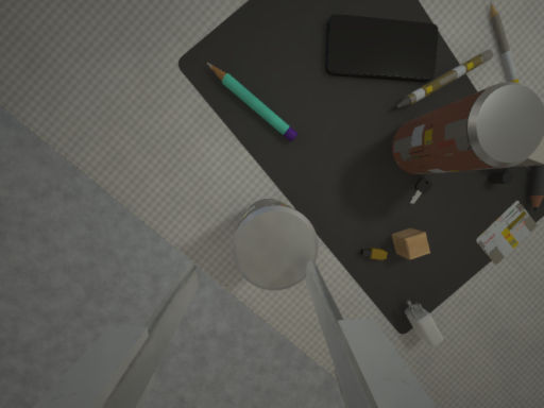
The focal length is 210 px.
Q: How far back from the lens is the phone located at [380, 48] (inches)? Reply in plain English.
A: Maybe 10.5 in.
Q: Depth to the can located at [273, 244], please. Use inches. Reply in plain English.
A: Looks like 6.8 in.
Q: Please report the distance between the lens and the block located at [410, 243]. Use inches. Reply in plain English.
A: Looks like 10.6 in.
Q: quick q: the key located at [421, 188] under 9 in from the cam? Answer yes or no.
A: No
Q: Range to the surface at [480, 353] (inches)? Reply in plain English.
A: Depth: 12.8 in.
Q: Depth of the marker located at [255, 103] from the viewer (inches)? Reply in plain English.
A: Depth: 10.1 in.
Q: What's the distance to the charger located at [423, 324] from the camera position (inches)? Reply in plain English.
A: Somewhere near 11.0 in.
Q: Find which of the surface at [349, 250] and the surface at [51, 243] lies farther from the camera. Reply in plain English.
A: Farther: the surface at [51, 243]
